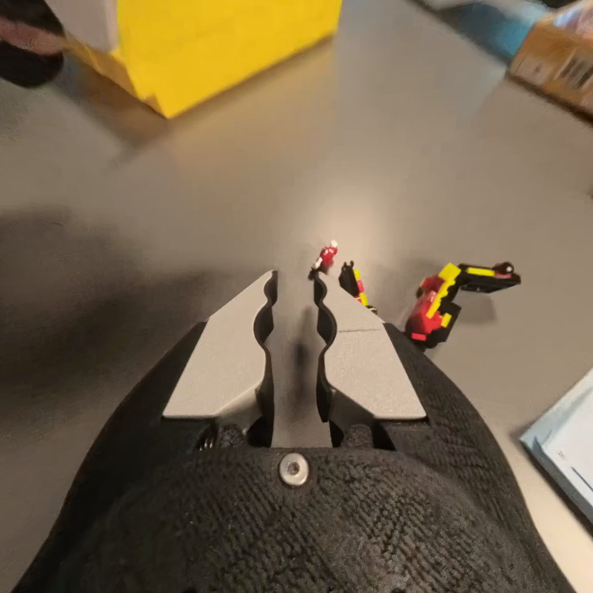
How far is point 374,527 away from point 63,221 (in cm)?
26.3

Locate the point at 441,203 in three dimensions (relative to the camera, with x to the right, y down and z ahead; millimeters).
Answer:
(122, -78, 209)

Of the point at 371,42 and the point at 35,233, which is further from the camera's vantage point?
the point at 371,42

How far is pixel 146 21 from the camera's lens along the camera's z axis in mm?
183

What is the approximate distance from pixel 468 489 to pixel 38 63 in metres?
0.24

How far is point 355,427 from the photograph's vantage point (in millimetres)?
60

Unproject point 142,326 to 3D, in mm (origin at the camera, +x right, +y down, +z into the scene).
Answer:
(-99, 19, 159)

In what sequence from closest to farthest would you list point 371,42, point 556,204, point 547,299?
point 547,299, point 556,204, point 371,42

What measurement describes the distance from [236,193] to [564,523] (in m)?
0.28

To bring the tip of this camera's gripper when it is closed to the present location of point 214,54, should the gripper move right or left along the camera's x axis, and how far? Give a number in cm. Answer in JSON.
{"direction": "left", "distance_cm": 7.7}

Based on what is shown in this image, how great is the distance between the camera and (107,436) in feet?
0.20

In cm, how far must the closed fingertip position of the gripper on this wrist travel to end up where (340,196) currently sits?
9.8

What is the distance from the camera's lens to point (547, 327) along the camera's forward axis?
0.544 feet

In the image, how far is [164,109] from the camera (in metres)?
0.23

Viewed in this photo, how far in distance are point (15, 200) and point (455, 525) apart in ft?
1.04

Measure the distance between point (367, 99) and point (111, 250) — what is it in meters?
0.29

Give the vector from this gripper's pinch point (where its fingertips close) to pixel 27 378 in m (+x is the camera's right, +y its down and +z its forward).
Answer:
(-0.156, 0.061, -0.009)

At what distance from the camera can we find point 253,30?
248 millimetres

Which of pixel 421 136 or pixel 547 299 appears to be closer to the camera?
pixel 547 299

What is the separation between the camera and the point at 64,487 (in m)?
0.12

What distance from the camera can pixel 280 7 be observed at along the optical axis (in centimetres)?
25.3

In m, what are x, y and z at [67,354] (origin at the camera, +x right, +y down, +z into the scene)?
(-0.139, 0.035, 0.151)

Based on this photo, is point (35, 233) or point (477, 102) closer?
point (35, 233)

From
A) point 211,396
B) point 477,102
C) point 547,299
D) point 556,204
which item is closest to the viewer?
point 211,396

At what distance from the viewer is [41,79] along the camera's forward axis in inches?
5.37

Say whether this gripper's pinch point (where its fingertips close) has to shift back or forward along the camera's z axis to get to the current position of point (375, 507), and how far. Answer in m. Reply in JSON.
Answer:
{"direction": "back", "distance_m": 0.108}

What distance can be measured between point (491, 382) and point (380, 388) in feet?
0.42
